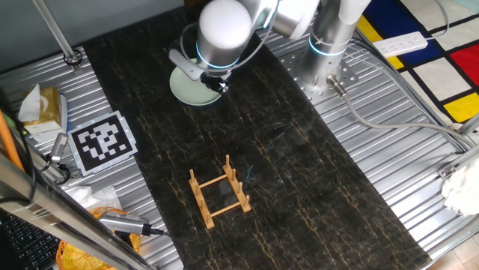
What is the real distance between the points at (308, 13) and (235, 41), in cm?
18.2
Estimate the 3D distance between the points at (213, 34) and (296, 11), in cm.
19.1
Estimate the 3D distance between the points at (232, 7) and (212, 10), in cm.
3.4
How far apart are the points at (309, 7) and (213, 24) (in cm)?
21.2
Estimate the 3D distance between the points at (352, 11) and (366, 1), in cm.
4.3
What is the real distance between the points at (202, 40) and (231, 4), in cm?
9.0
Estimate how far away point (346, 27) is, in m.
0.98
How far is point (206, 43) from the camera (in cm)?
64.4
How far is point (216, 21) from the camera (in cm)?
59.8
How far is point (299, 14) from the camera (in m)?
0.69
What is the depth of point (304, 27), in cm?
70.1
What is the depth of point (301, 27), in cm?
70.0
